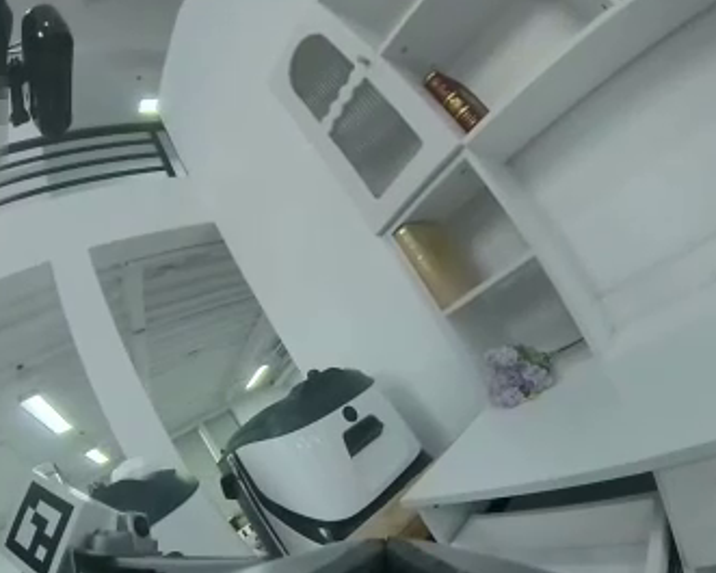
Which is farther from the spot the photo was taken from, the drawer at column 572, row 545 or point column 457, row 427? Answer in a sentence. It would be point column 457, row 427.
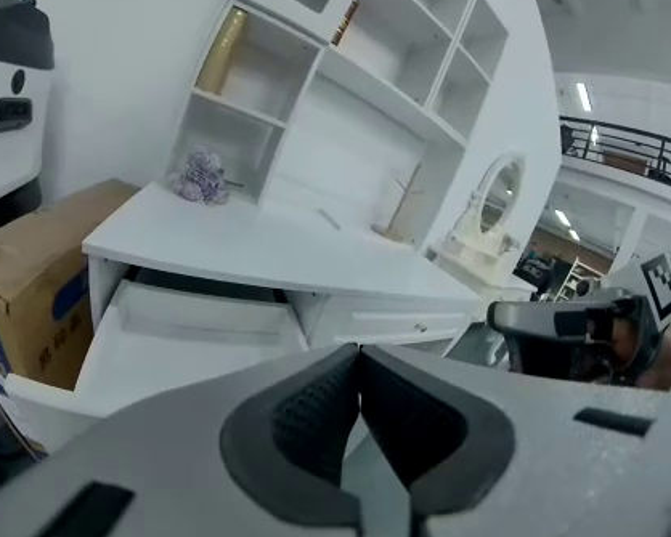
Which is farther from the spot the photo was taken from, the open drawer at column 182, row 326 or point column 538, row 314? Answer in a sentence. It would be the open drawer at column 182, row 326.
